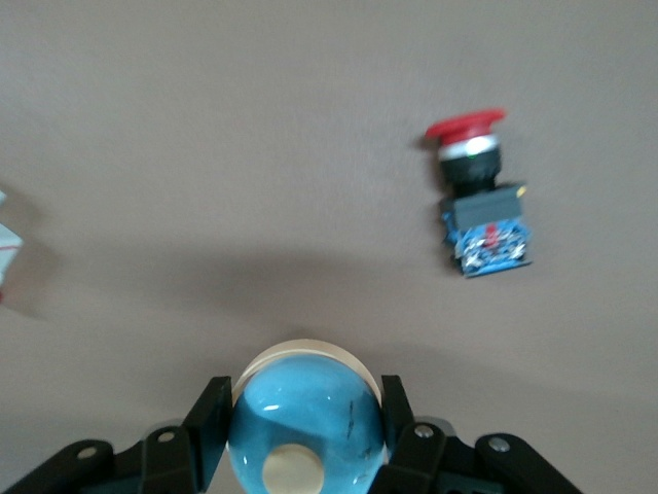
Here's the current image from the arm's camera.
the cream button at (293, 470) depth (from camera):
12.5 centimetres
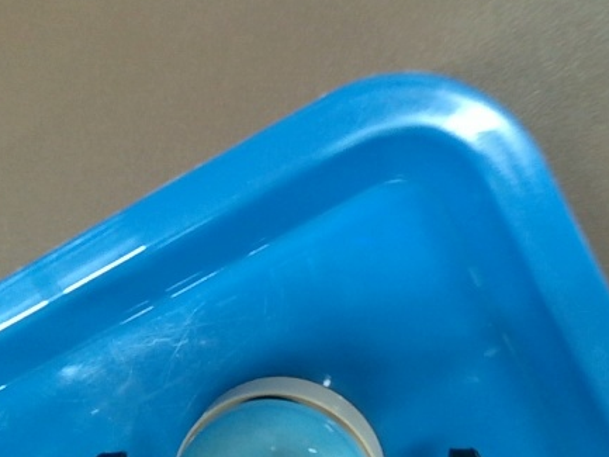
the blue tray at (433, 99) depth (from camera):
13.0 centimetres
